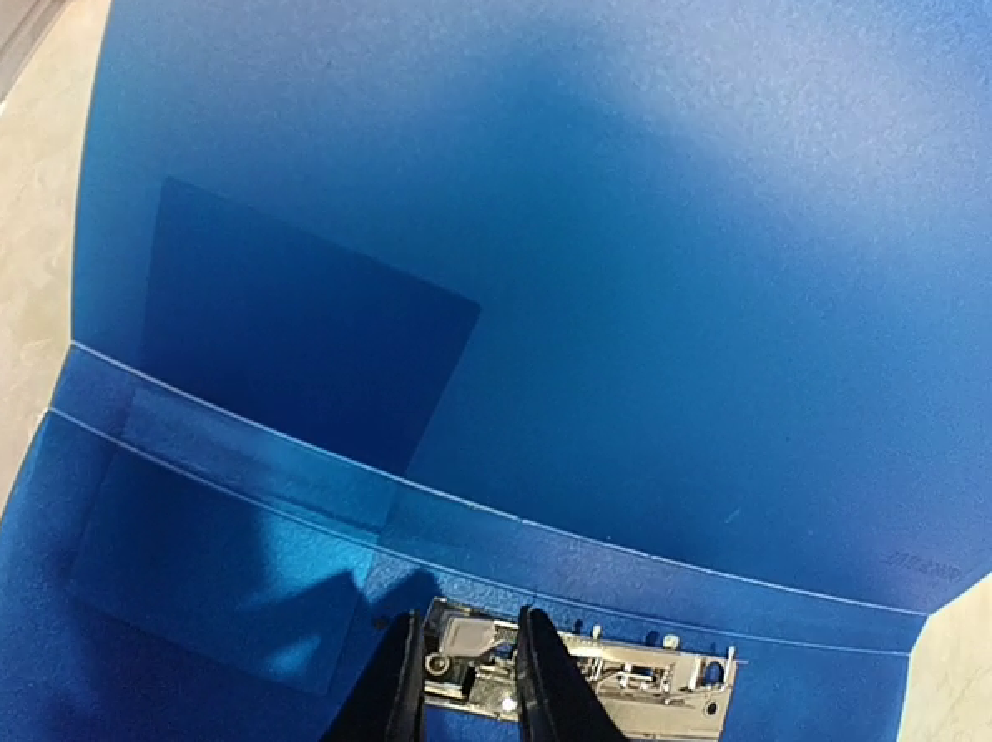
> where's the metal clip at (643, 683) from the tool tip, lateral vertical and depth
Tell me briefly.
The fingertips need to go 5 cm to the right, 6 cm down and 2 cm forward.
